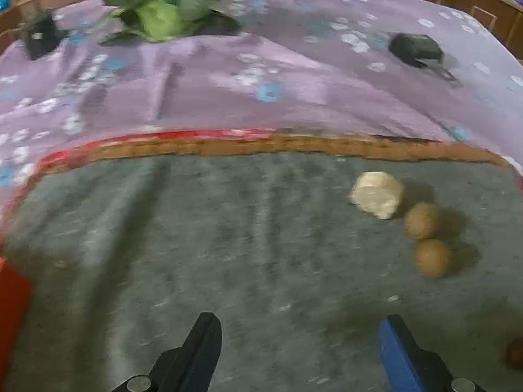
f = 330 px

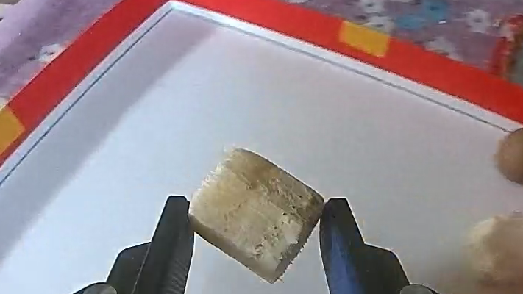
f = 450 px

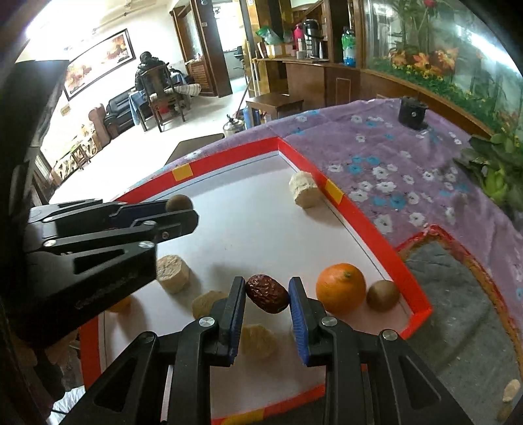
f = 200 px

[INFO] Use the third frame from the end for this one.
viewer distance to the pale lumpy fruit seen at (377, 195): 0.182 meters.
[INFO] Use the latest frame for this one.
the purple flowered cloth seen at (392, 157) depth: 0.239 meters.
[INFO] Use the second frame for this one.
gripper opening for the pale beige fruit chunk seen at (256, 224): 0.029 meters.
